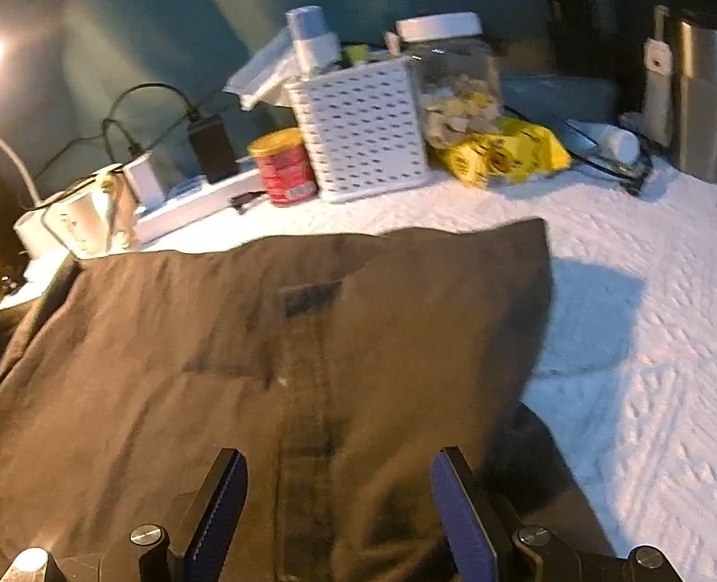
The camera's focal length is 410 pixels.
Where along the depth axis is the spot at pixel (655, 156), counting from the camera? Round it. 0.35 m
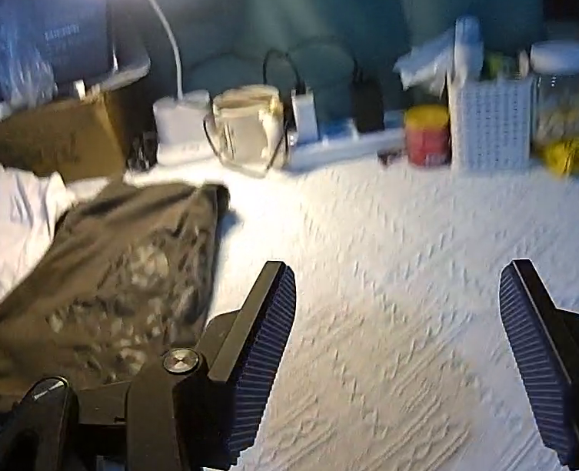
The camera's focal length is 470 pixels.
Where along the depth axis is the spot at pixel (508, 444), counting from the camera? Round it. 0.27 m
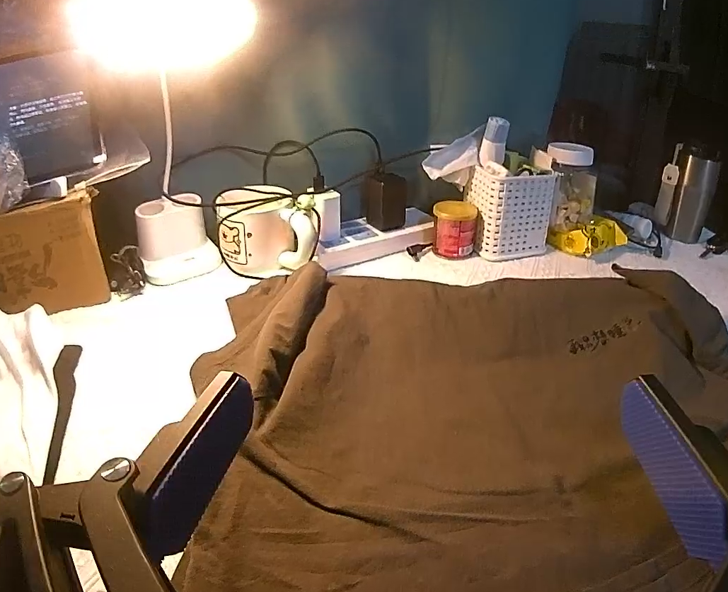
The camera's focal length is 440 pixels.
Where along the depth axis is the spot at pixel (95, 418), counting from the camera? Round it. 0.31 m
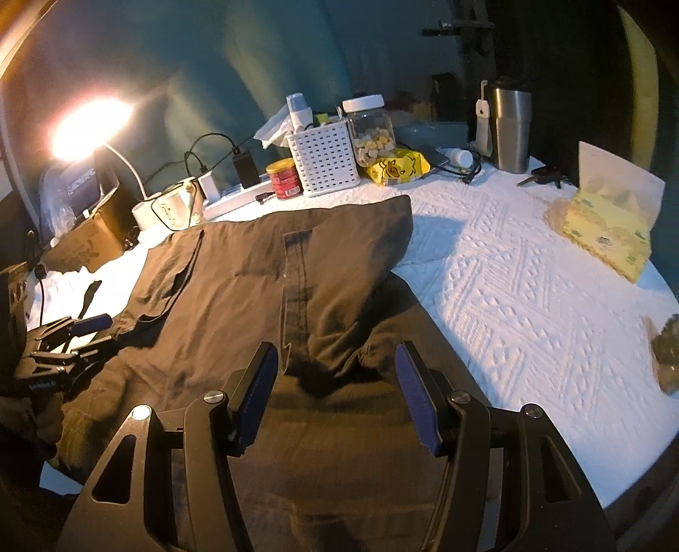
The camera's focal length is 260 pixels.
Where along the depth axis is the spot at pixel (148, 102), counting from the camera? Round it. 0.34 m
